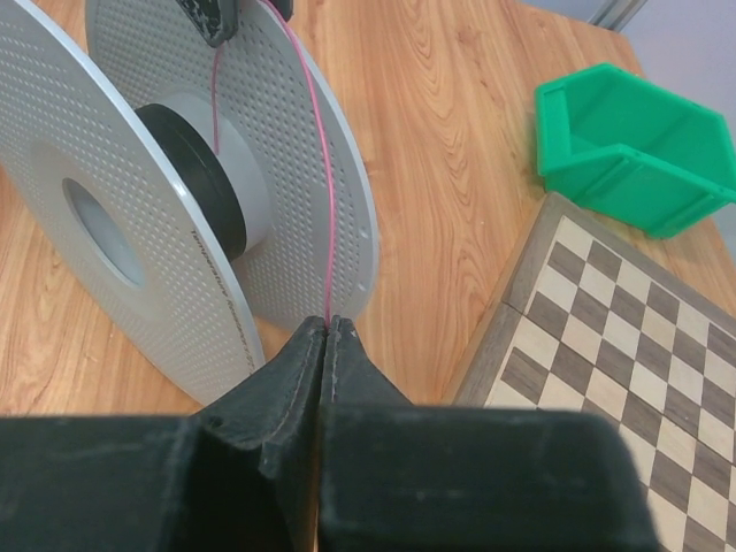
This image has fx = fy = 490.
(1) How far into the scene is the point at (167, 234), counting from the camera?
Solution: 14.9 cm
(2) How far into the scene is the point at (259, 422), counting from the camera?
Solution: 7.4 cm
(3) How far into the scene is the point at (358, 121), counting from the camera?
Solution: 43.6 cm
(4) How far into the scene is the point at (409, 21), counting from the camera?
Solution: 53.6 cm
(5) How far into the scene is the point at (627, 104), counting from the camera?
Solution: 49.9 cm
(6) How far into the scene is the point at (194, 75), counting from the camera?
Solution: 19.5 cm
